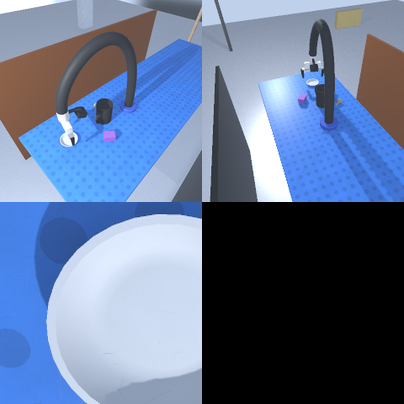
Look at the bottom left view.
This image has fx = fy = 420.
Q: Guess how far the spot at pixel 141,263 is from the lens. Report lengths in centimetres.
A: 14.2 centimetres
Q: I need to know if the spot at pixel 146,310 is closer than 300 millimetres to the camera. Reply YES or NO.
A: YES
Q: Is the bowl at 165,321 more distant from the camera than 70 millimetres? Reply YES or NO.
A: YES
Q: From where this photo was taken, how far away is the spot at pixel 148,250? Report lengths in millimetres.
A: 139 millimetres
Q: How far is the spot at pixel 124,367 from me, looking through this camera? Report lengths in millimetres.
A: 159 millimetres
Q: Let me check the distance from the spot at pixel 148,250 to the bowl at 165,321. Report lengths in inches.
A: 1.1 inches
